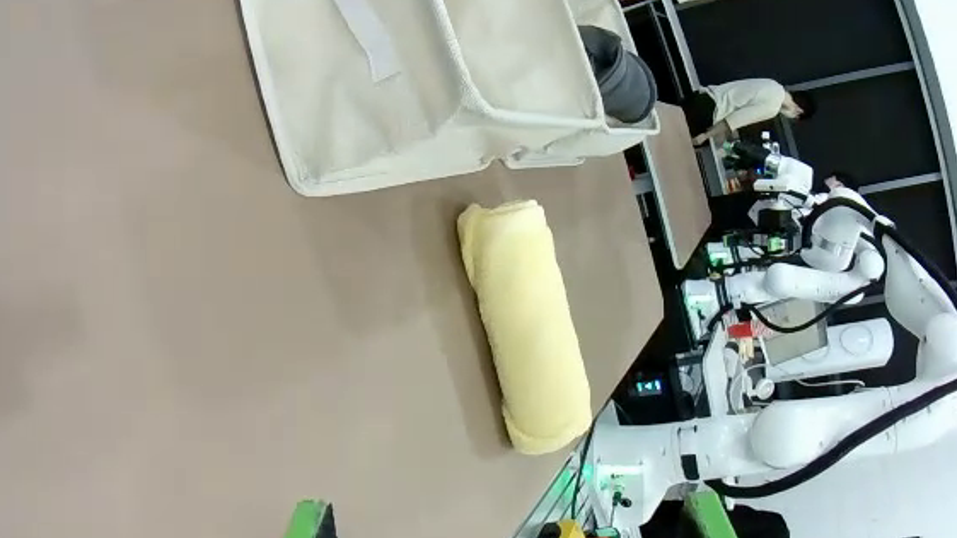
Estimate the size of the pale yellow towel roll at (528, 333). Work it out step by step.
Physical span ≈ 20.6 cm
Opposite edges: (497, 208), (557, 450)
Span in pixels = √((557 − 497)² + (450 − 208)²) = 249 px
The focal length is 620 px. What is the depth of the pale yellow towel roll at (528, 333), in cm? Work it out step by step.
Depth = focal length × physical span ÷ span in pixels = 620 × 20.6 ÷ 249 = 51.3 cm
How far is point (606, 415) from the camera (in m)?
1.182
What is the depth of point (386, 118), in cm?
33.4
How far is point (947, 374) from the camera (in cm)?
79.5
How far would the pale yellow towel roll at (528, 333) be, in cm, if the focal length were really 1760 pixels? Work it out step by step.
Depth = focal length × physical span ÷ span in pixels = 1760 × 20.6 ÷ 249 = 145.6 cm
